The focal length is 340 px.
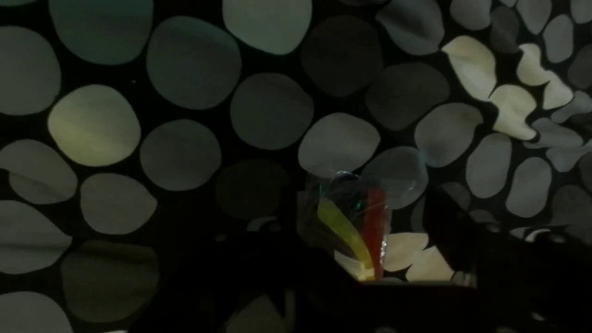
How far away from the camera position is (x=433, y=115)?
0.192 metres

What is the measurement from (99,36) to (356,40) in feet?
0.397

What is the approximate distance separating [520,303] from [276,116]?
0.129m

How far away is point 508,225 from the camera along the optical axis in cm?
24.4

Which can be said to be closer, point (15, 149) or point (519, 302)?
point (519, 302)

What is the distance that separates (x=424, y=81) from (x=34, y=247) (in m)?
0.228

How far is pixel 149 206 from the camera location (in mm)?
187

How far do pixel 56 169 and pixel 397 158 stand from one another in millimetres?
184

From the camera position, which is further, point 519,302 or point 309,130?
point 309,130

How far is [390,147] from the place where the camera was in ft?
0.642

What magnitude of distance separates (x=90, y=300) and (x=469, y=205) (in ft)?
0.797

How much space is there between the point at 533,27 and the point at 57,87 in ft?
0.860

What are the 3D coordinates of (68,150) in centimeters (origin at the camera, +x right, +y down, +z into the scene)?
(-11.4, -0.9, 16.9)

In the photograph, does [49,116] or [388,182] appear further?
[388,182]

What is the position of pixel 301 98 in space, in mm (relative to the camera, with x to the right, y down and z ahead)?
(2, -35, 173)

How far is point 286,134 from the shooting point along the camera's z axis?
0.181m

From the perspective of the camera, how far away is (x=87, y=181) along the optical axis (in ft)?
0.578

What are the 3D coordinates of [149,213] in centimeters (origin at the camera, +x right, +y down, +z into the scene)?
(-8.3, 2.5, 18.9)

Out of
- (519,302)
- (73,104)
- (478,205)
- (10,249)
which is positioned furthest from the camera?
(478,205)

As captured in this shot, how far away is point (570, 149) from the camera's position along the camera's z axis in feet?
0.790

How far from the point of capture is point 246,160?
18.6 centimetres

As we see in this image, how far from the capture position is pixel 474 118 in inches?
7.79

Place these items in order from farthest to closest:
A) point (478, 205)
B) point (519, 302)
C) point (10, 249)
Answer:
1. point (478, 205)
2. point (10, 249)
3. point (519, 302)
